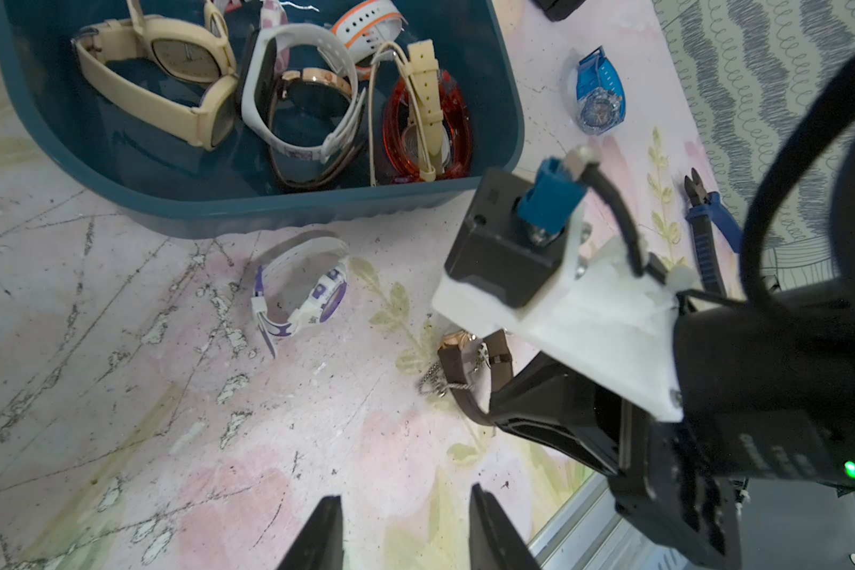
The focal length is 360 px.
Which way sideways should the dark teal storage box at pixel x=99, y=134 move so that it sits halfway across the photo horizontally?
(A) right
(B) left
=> A
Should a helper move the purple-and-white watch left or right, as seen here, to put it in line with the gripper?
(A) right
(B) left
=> A
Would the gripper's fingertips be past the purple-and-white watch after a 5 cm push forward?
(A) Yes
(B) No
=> B
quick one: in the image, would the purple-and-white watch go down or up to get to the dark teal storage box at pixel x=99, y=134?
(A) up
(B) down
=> A
